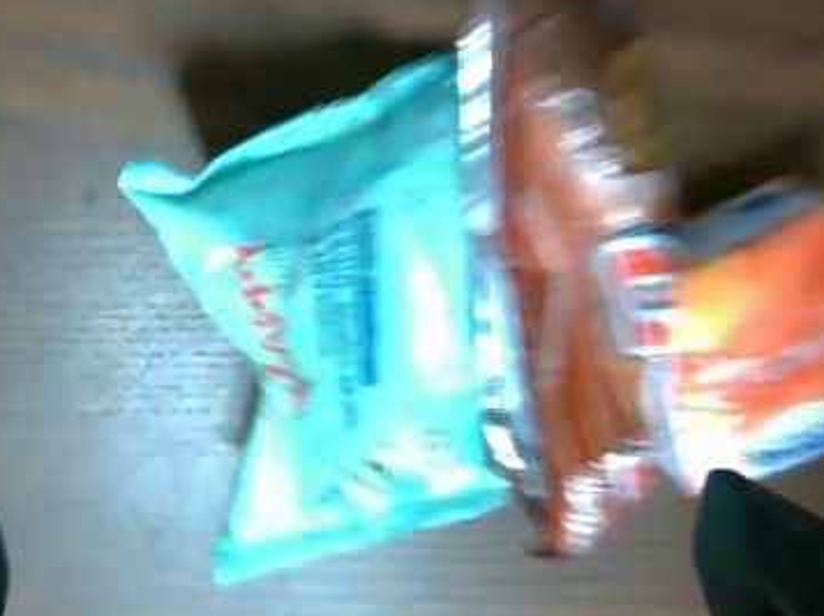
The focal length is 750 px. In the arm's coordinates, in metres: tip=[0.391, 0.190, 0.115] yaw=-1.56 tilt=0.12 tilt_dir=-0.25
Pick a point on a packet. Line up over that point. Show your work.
Packet: pixel (310, 234)
Going straight down, the gripper lands at: (323, 323)
Gap right in the picture ≈ -0.003 m
Gap up in the picture ≈ 0.021 m
Picture right, in the arm's axes = (cos(yaw), sin(yaw)) = (cos(-1.56), sin(-1.56)) = (0.011, -1.000)
Picture up, in the arm's axes = (-sin(yaw), cos(yaw)) = (1.000, 0.011)
Move = gap right * picture right + gap up * picture up = -0.003 * (0.011, -1.000) + 0.021 * (1.000, 0.011) = (0.021, 0.003) m
New position = tip + move = (0.391, 0.190) + (0.021, 0.003) = (0.412, 0.193) m
Distance to move = sqrt(0.021^2 + 0.003^2) = 0.021 m
Lined up before the move (within 0.02 m)? 0.021 >= 0.02, so no
